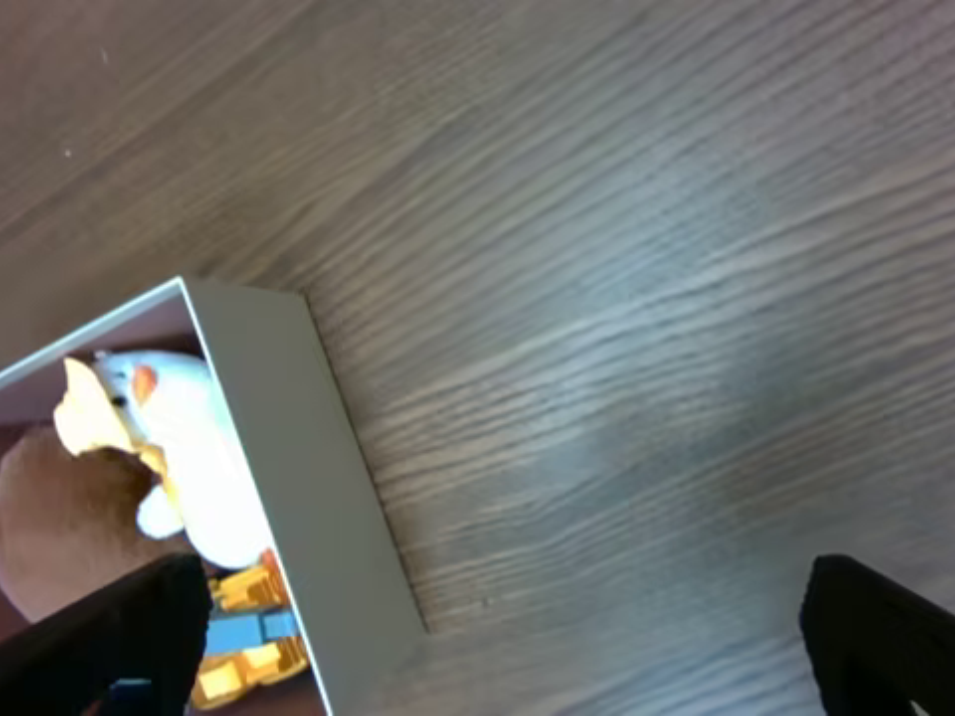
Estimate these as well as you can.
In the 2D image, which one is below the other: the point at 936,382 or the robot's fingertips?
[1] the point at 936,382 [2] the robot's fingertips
2
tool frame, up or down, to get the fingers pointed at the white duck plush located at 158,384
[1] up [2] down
2
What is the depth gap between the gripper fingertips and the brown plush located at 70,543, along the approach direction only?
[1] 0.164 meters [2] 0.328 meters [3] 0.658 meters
1
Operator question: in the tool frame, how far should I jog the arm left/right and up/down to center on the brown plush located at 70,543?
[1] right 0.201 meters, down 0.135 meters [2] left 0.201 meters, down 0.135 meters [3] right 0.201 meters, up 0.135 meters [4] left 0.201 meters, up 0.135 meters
2
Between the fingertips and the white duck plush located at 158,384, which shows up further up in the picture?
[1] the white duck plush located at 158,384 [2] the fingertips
1
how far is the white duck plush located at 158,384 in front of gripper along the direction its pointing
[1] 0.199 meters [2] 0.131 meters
1
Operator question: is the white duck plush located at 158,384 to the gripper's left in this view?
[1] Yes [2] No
1
